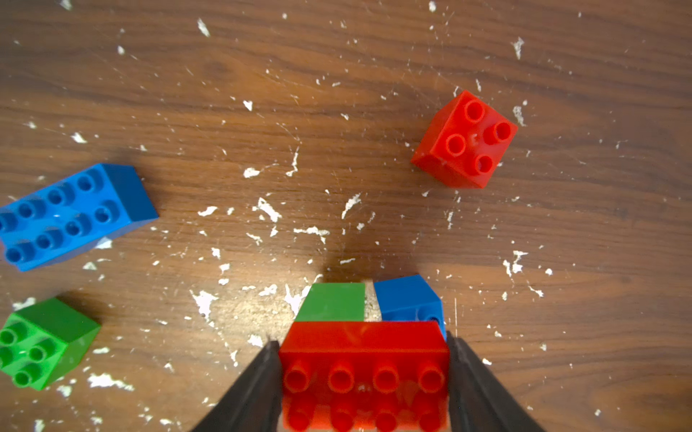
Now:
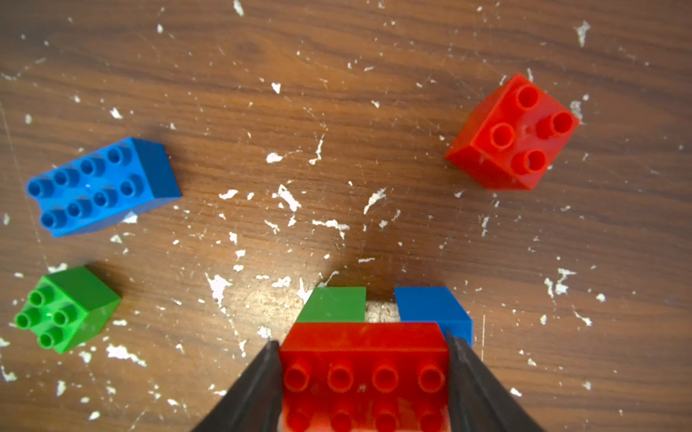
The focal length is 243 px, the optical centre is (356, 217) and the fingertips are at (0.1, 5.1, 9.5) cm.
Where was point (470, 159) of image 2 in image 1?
[432, 164]
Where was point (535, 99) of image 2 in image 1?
[480, 112]
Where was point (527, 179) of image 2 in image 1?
[479, 180]
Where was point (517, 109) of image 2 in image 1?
[466, 121]
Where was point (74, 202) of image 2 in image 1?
[43, 234]
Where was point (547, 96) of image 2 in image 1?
[490, 108]
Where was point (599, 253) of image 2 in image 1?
[545, 235]
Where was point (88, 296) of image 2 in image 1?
[64, 327]
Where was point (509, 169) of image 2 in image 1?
[464, 172]
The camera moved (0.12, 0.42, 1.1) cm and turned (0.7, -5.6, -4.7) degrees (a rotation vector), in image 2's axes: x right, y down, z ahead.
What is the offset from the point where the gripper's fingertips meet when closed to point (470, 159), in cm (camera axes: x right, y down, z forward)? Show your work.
In image 1: (432, 164)
Lens distortion: small
Corrected for the turn = (432, 164) rotated by (-0.7, 5.6, 4.7) degrees = (463, 173)
Shift in y = 173 - 159 = 14 px
Pixels from centre = 173 - 217 = -44 px
Depth = (focal length * move down - pixels from centre * move ahead) / shift = (243 * 0.42 - (-44) * 1.1) / 14 = (102.06 - (-48.4)) / 14 = 150.46 / 14 = 10.7 cm
Right of the camera: about 5.0 cm
Down from the camera: about -2.4 cm
From the fingertips = (right, down, depth) - fingertips = (5.0, -2.4, 10.7) - (0.1, 5.1, 9.5) = (4.9, -7.5, 1.2) cm
Between the fingers? no
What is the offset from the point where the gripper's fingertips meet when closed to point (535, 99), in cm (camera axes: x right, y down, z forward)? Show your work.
In image 1: (480, 112)
Lens distortion: small
Corrected for the turn = (480, 112) rotated by (-0.7, 5.6, 4.7) degrees = (520, 121)
Shift in y = 121 - 99 = 22 px
Pixels from centre = 121 - 217 = -96 px
Depth = (focal length * move down - pixels from centre * move ahead) / shift = (243 * 0.42 - (-96) * 1.1) / 22 = (102.06 - (-105.6)) / 22 = 207.66 / 22 = 9.4 cm
Right of the camera: about 6.9 cm
Down from the camera: about -4.3 cm
From the fingertips = (right, down, depth) - fingertips = (6.9, -4.3, 9.4) - (0.1, 5.1, 9.5) = (6.8, -9.4, -0.1) cm
Between the fingers? no
